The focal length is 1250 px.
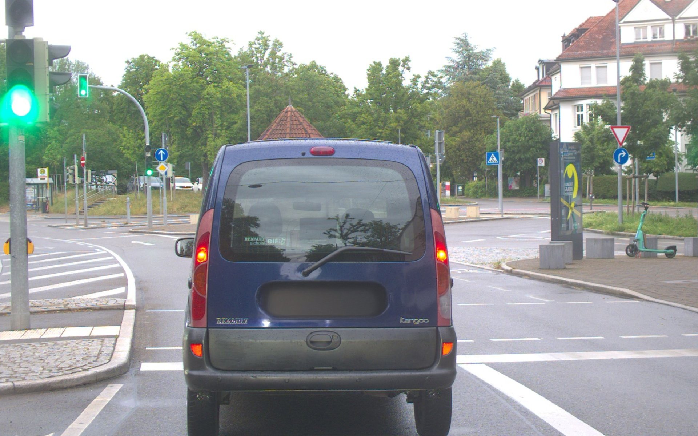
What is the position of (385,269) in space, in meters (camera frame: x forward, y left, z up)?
(7.05, -0.22, -0.31)

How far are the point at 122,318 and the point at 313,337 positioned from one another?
8339 mm

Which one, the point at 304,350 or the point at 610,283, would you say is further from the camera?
the point at 610,283

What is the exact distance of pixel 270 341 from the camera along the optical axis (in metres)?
7.02

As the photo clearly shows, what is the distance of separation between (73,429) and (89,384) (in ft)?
4.93

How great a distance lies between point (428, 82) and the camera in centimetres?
7898

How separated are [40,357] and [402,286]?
4913 mm

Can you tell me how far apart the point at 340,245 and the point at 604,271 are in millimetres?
15922

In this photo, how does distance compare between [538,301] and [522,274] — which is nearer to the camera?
[538,301]

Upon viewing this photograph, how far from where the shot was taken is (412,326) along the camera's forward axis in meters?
7.04

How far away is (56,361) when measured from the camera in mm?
10594

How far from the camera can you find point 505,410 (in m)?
8.74

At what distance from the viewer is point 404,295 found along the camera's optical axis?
7085 mm

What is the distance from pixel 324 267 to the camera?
7107 millimetres

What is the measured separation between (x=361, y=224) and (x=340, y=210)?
0.17 m

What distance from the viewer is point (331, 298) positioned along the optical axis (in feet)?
23.1

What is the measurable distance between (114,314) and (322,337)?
353 inches

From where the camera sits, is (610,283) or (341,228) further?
(610,283)

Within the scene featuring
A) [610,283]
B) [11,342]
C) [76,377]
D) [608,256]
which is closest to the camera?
[76,377]

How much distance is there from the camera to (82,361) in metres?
10.6

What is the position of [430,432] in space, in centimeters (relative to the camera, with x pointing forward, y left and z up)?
(718, -49, -125)

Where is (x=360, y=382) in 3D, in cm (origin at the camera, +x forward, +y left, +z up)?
(711, -8, -96)

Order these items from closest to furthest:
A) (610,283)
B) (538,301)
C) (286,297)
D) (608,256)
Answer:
1. (286,297)
2. (538,301)
3. (610,283)
4. (608,256)
